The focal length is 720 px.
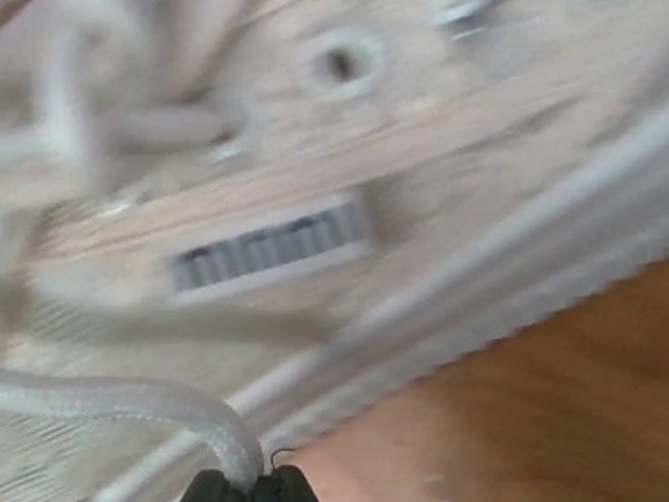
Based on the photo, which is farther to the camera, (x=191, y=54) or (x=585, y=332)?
(x=585, y=332)

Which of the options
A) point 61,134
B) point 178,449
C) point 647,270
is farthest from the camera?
point 647,270

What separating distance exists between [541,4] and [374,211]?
0.030 meters

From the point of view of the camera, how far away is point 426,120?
0.088 m

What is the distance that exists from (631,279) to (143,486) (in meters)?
0.085

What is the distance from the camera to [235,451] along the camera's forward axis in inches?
3.31

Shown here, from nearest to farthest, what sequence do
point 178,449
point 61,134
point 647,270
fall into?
point 61,134 → point 178,449 → point 647,270

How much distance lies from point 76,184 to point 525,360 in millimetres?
85

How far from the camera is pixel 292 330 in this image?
9.6 cm

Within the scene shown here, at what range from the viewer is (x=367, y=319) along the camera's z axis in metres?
0.097

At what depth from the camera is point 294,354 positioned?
98 mm

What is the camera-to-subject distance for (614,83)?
8.7cm

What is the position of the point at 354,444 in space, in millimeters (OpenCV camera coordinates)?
(4, 37, 141)

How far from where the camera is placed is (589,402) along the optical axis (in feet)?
0.416

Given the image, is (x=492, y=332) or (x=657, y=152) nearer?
(x=657, y=152)

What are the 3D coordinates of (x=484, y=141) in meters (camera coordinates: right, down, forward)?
(0.018, -0.013, 0.088)

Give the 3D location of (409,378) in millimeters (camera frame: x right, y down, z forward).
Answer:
(13, 23, 134)

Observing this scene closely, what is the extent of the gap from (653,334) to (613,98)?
52mm

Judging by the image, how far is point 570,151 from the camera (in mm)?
89

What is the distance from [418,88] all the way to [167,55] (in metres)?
0.031

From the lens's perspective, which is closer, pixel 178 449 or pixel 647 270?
pixel 178 449

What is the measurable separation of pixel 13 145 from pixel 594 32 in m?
0.066

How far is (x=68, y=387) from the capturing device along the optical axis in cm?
8.4
